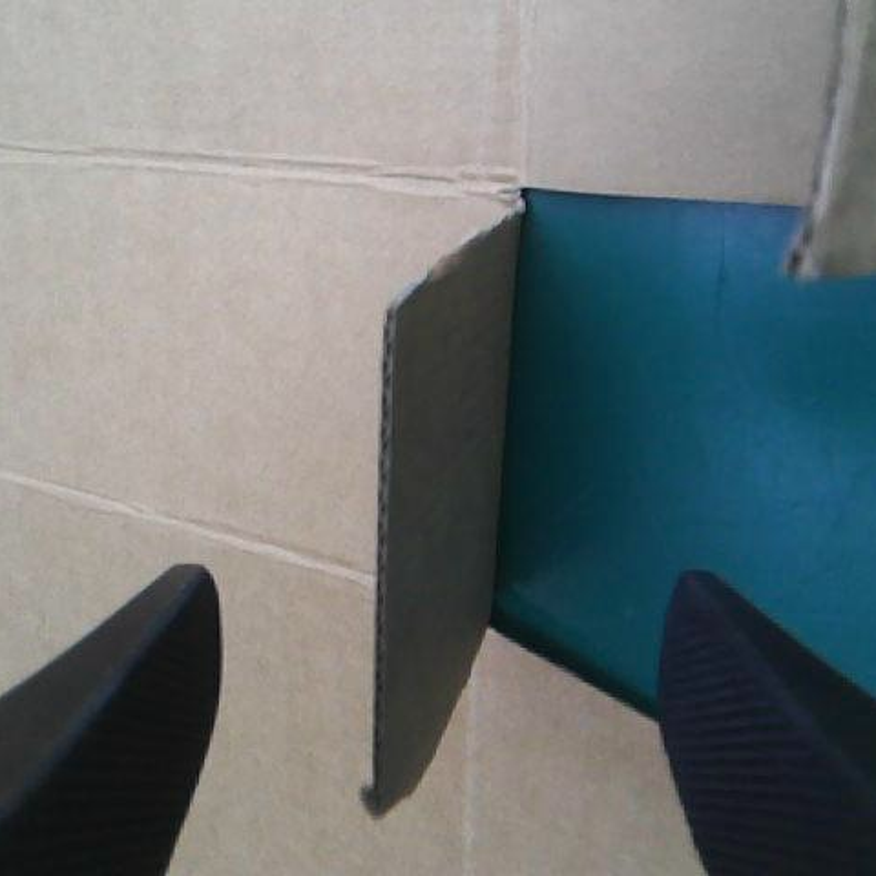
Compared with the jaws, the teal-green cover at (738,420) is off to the right.
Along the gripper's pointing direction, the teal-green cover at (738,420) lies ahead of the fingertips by 0.062 m.
